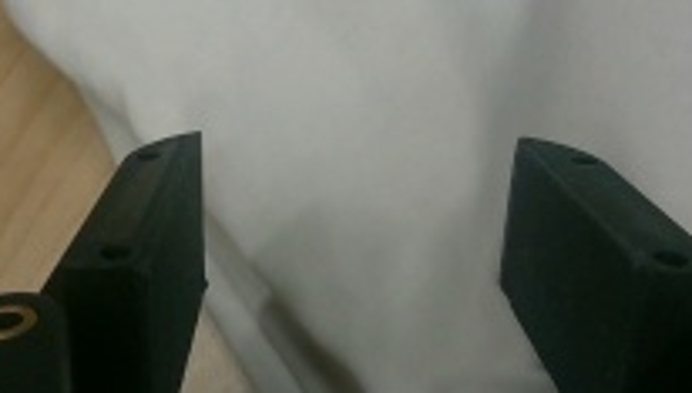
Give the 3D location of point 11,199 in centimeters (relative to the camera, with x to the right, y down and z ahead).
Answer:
(-6.7, 0.1, 14.2)

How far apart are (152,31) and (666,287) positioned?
0.11 meters

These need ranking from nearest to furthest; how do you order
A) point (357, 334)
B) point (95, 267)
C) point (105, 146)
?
point (95, 267), point (357, 334), point (105, 146)

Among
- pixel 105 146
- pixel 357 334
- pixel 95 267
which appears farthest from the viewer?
pixel 105 146

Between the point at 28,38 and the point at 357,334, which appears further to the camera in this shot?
the point at 28,38

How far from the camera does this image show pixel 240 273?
12.7 centimetres

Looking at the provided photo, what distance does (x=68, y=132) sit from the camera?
146mm

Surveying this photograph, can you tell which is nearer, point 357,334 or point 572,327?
point 572,327

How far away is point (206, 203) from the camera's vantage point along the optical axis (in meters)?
0.13

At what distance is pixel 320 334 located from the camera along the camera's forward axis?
0.396ft

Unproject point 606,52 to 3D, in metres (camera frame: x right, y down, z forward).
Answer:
(0.044, -0.025, 0.128)

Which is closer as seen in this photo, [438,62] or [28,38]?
[438,62]

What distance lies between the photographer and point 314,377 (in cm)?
11.8

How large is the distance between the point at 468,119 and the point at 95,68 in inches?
3.01

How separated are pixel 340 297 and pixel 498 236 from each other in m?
0.03

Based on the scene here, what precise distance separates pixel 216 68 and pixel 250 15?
13 mm

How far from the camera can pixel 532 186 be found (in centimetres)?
9.4

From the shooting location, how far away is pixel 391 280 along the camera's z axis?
121 millimetres

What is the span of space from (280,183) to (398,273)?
2.7 cm

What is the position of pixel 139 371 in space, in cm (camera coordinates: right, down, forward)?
(-2.1, 1.7, 7.3)

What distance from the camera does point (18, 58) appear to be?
0.513 feet

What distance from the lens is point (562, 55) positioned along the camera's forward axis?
12.9cm

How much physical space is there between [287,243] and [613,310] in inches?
2.48
